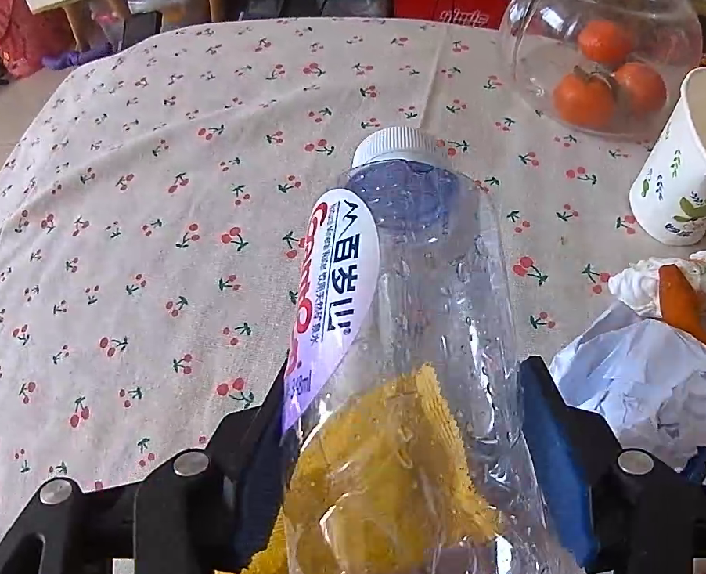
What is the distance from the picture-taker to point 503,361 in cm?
10.5

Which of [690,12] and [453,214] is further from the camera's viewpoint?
[690,12]

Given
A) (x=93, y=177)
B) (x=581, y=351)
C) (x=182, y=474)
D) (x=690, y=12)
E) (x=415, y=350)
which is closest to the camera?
(x=182, y=474)

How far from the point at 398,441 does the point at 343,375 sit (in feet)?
0.06

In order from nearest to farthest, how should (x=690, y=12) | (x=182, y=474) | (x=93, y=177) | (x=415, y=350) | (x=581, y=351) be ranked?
(x=182, y=474), (x=415, y=350), (x=581, y=351), (x=690, y=12), (x=93, y=177)

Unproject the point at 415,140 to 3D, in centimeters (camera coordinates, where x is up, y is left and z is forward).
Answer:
(4.4, -1.8, 14.1)

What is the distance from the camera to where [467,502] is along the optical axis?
3.39 inches

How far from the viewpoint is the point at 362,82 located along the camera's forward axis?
312mm

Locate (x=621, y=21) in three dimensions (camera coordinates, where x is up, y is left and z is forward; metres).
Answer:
(0.152, -0.151, 0.215)

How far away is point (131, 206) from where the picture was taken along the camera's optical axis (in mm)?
288

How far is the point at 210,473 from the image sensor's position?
0.08 meters

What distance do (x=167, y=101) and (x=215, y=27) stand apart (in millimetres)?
108

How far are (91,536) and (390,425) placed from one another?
0.06 metres

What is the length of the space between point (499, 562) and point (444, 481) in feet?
0.07

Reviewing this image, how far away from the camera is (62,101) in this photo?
394 millimetres

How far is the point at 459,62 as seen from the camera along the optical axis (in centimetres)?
31.7

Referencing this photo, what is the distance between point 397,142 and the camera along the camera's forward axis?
14.0 cm

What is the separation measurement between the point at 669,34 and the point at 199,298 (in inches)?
12.23

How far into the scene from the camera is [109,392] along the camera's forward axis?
0.23m

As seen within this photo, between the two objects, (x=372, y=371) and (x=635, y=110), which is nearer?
(x=372, y=371)

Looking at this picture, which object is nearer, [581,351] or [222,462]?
[222,462]

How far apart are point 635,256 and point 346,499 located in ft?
0.71

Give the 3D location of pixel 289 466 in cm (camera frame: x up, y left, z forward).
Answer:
(-3.7, 1.4, 9.3)
